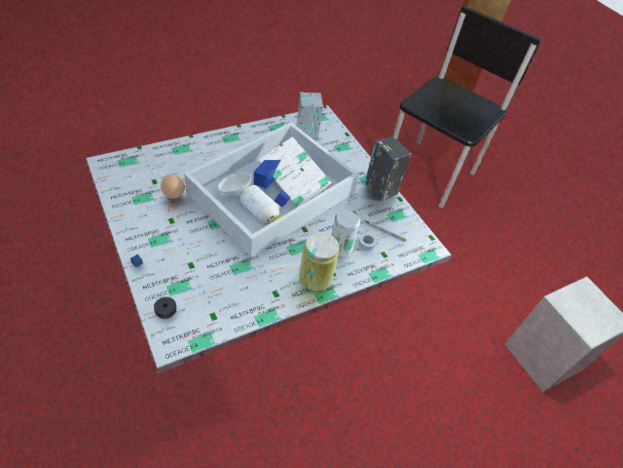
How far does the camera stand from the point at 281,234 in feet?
4.494

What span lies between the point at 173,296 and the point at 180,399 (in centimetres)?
86.0

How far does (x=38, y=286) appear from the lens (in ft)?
7.113

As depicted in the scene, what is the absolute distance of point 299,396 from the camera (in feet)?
6.499

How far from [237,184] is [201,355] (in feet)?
1.693

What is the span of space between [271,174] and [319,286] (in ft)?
1.238

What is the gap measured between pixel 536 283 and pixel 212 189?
5.832 feet

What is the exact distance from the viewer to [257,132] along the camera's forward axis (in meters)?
1.667

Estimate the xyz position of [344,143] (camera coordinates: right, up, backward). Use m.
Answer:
(0.109, 0.301, -1.678)

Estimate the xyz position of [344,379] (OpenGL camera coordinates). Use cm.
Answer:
(13.3, -59.3, -204.7)

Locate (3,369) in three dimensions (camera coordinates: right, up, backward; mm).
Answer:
(-1178, -516, -1920)

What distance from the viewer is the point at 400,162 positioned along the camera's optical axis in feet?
4.671

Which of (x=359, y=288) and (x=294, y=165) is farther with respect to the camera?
(x=294, y=165)

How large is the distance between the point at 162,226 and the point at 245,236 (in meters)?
0.248

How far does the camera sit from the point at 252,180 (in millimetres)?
1511

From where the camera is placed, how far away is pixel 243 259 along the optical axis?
132.1cm

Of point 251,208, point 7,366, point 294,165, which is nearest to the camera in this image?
point 251,208

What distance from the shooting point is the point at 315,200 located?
1.387m

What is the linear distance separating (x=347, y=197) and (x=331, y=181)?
75 mm

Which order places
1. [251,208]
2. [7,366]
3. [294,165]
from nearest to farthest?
1. [251,208]
2. [294,165]
3. [7,366]

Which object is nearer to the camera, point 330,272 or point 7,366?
point 330,272

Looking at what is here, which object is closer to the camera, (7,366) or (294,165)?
(294,165)

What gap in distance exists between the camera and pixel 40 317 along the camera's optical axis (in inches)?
81.70
